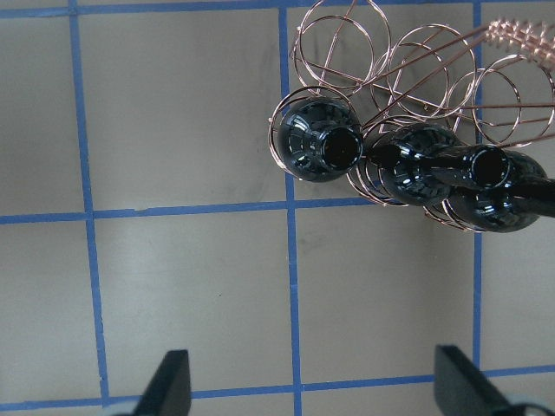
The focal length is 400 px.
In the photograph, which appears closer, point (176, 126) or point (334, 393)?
point (176, 126)

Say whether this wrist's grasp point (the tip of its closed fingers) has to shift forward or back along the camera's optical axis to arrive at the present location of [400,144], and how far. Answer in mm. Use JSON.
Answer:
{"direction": "forward", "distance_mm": 175}

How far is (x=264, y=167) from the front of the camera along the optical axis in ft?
1.604

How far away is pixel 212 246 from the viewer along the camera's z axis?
495 millimetres

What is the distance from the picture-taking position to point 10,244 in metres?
0.484

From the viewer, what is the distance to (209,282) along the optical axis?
0.500m

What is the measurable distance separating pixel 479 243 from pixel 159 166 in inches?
16.17

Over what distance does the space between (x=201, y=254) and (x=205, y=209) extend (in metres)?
0.056

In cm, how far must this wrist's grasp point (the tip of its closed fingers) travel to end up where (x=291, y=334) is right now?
36.7

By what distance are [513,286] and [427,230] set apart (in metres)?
0.139

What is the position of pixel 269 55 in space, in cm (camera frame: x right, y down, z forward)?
(-1.6, -17.9, 47.5)

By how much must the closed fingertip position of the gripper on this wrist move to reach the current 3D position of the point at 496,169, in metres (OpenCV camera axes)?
(0.120, -0.082, 0.085)

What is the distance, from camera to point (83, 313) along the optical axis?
497 millimetres

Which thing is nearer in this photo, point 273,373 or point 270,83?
point 270,83

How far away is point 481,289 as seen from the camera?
517 mm

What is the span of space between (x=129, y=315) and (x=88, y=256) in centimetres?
8.8

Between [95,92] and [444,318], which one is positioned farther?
[444,318]

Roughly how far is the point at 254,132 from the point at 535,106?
0.336 metres

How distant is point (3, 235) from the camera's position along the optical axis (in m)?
0.482

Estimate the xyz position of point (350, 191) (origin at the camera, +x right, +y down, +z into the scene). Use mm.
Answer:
(84, -18, 496)

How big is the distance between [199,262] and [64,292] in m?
0.170

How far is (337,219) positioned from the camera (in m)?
0.499

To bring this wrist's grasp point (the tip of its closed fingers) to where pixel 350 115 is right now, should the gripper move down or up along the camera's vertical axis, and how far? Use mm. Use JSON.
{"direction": "up", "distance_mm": 134}

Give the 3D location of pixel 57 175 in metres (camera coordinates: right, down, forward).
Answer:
(-0.269, -0.036, 0.478)

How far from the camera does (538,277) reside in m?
0.519
